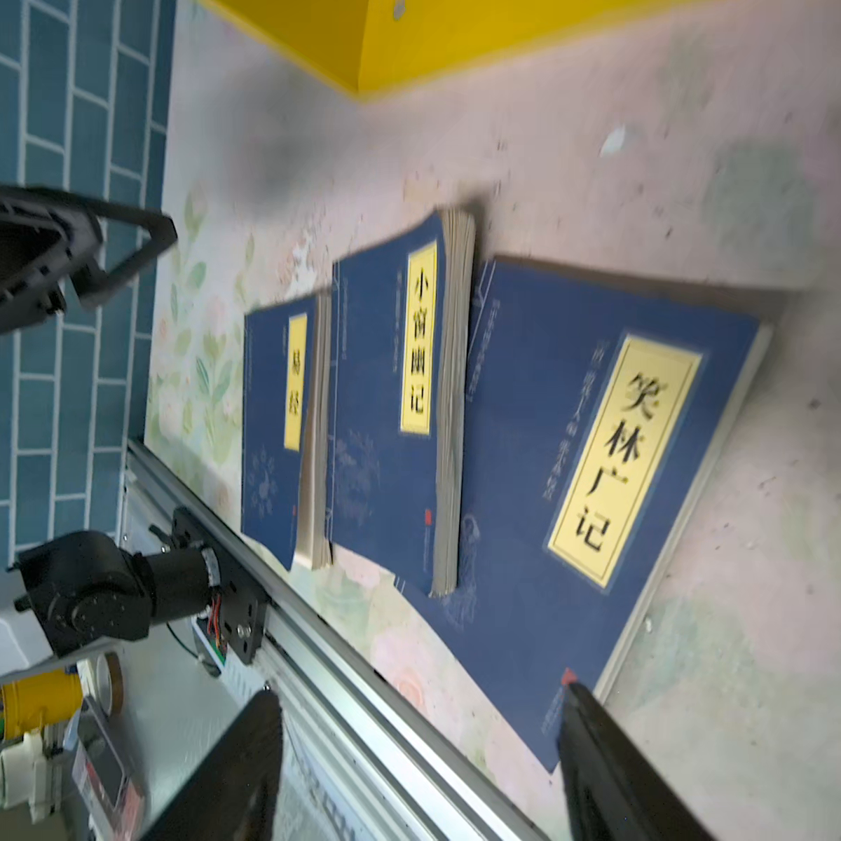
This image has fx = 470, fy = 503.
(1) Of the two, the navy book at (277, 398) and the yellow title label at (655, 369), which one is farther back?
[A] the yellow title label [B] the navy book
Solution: B
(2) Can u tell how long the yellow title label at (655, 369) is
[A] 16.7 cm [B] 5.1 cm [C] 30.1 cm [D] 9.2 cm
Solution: D
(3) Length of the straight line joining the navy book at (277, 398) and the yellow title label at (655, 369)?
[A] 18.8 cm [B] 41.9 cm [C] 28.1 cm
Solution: C
